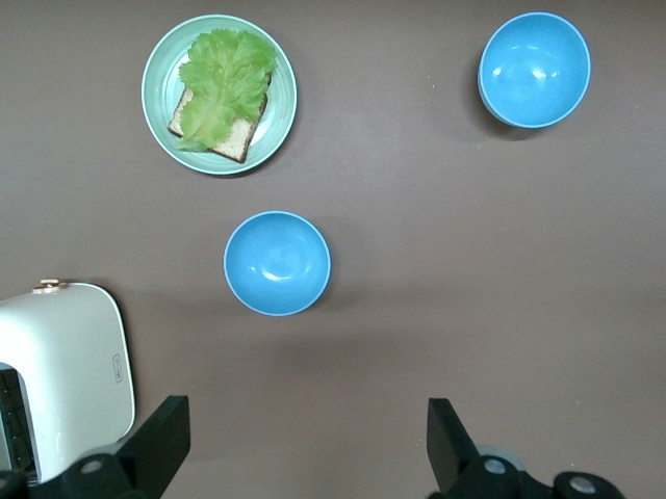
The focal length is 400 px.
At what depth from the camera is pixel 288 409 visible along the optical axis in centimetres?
58.9

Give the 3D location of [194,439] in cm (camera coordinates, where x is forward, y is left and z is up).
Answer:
(59.6, 21.1, -27.6)

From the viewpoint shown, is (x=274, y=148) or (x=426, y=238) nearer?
(x=274, y=148)

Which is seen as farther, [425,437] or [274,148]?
[425,437]

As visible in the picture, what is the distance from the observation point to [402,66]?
0.533 metres

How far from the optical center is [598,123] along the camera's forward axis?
0.540 meters

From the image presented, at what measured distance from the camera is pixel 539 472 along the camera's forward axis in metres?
0.599

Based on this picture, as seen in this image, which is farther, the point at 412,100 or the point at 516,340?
the point at 516,340

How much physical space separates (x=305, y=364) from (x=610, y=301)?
1.457 ft

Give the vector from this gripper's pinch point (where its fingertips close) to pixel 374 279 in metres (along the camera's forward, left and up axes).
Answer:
(0.402, -0.063, 0.027)

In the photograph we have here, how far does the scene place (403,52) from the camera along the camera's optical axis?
0.532 metres

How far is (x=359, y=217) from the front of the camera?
0.557 m

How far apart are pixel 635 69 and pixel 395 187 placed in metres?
0.353

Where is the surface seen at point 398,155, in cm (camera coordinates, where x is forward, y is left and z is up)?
(54.7, -8.4, 13.4)

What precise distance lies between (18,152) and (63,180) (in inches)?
2.79

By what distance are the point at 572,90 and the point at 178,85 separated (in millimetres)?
508

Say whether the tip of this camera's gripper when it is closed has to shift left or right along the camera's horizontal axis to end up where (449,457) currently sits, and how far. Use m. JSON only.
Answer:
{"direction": "right", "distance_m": 0.044}

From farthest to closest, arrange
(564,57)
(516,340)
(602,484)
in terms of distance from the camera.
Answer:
(516,340) → (564,57) → (602,484)

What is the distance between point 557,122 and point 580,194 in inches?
4.53

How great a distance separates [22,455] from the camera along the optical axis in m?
0.447

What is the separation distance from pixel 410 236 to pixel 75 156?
18.63 inches

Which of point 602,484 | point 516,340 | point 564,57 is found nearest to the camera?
point 602,484

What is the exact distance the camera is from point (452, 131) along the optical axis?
0.543 metres

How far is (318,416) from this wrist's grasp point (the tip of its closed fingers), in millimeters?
461

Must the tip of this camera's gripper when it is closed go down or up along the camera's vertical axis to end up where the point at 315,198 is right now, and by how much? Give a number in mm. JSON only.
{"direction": "up", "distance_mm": 139}

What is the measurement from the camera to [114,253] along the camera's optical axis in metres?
0.563

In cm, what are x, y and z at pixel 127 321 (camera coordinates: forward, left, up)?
(57.5, 29.9, -9.7)
